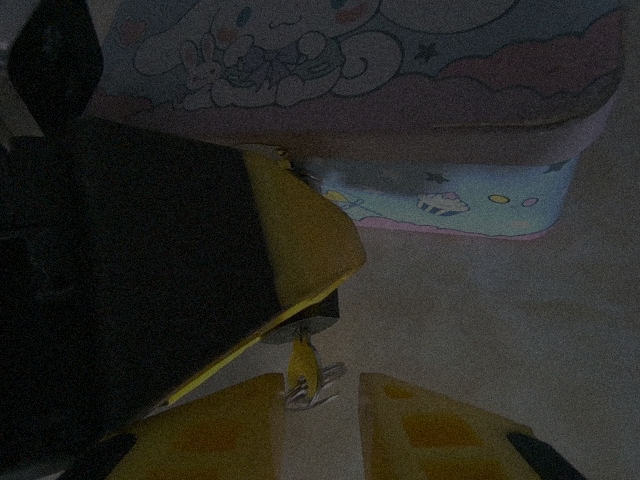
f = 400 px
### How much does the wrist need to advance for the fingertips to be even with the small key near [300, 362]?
13 mm.

